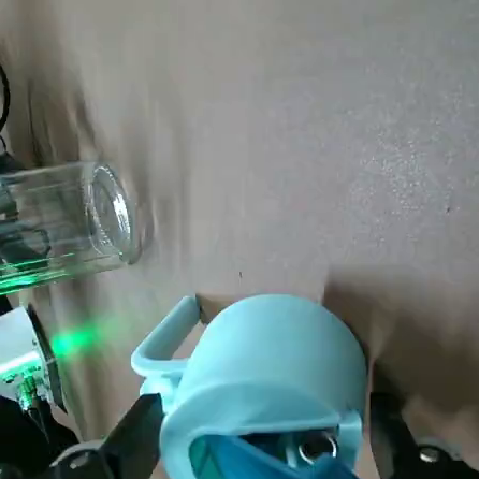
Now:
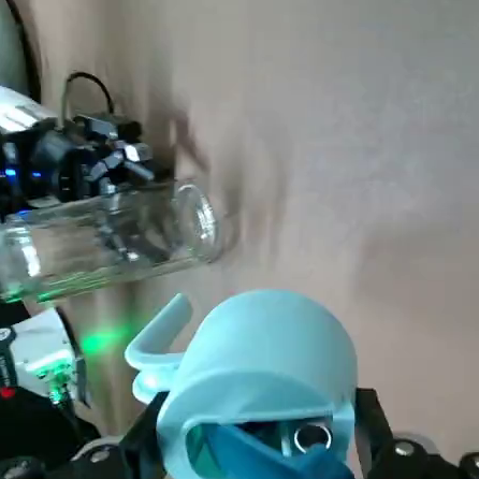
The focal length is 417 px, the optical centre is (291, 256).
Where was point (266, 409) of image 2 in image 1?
moved
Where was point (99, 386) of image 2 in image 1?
[71, 389]
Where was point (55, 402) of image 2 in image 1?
[24, 408]
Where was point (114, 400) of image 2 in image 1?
[85, 403]
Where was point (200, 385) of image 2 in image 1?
moved
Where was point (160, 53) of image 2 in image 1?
out of view
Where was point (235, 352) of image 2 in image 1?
moved
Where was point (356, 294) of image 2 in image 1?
hidden
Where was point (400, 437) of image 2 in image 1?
on the gripper
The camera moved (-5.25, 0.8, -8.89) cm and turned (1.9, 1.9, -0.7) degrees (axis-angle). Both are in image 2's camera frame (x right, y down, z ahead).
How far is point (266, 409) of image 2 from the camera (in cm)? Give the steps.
Match in image 1: it moved, so can't triangulate
Depth by eye ≈ 11.0 cm
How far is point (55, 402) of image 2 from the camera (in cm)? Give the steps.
Match in image 1: (24, 408)
Lens distortion: small
With the camera's turn undone = (24, 408) rotated by (-1.9, -1.9, 0.7) degrees = (-2, 424)
Parallax in x = -2 - 55 = -57 px
Pixels from centre = -2 - 291 = -293 px
Depth = (focal length · move right - pixels from centre · move ahead) / parallax = (417 · (-5.25) - (-293) · (-8.89)) / (-57) = (-2189.25 - 2604.77) / (-57) = -4794.02 / (-57) = 84.1 cm
